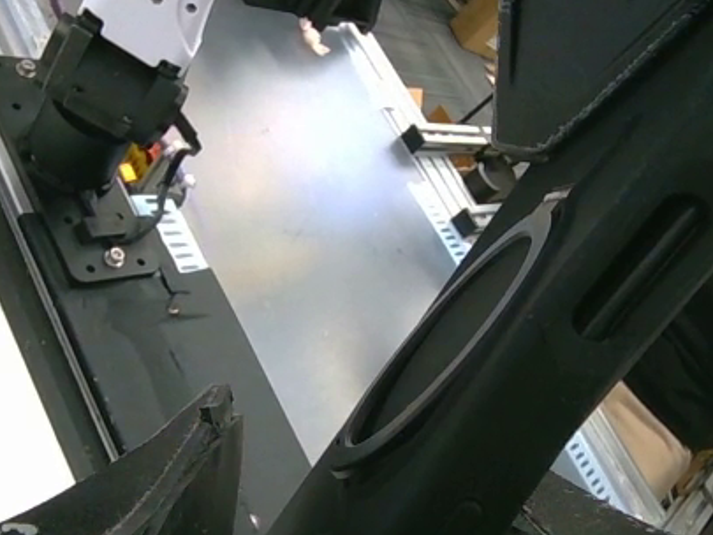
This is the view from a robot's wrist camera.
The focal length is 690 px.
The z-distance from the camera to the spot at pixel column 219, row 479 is 11.6cm.
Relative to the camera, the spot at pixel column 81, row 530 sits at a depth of 7.2cm.
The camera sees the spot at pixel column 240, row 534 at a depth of 42.4cm.
